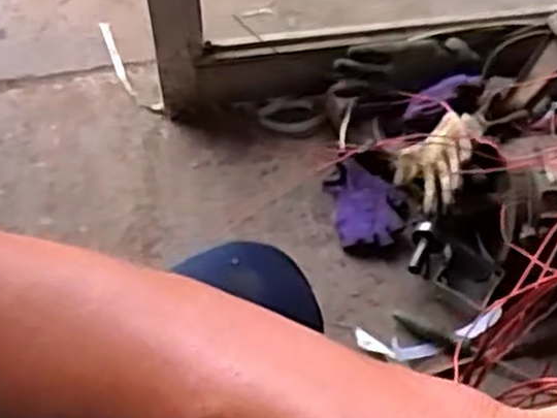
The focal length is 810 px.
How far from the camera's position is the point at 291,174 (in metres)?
1.135

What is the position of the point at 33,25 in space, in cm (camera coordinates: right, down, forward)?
(-37.4, -28.3, 130.4)

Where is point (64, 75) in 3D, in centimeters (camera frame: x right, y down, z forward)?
(-30.8, -19.4, 122.5)

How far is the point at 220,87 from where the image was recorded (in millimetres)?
1143

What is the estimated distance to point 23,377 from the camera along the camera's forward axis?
0.287 meters

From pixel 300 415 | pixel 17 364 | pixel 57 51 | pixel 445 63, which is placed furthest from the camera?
pixel 57 51

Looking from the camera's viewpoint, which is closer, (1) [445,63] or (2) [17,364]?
(2) [17,364]

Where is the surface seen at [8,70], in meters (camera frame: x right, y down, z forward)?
(-0.394, -0.204, 1.253)

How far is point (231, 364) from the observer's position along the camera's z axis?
26.4 cm

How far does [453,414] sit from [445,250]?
77.8 cm

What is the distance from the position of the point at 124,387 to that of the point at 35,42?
1.111 m

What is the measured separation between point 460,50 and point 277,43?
0.252m

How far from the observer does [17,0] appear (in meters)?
1.317

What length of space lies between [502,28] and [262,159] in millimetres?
383

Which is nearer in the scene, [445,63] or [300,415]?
[300,415]

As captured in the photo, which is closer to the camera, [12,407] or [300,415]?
[300,415]

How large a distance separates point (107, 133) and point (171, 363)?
0.935 metres

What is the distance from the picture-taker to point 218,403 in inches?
10.06

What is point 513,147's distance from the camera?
0.942 meters

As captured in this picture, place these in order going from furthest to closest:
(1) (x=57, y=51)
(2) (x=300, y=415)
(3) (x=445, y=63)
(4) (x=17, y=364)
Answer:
(1) (x=57, y=51)
(3) (x=445, y=63)
(4) (x=17, y=364)
(2) (x=300, y=415)

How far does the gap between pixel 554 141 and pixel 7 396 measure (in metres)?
0.765

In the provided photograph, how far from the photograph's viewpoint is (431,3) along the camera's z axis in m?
1.344

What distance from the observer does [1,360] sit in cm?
28.9
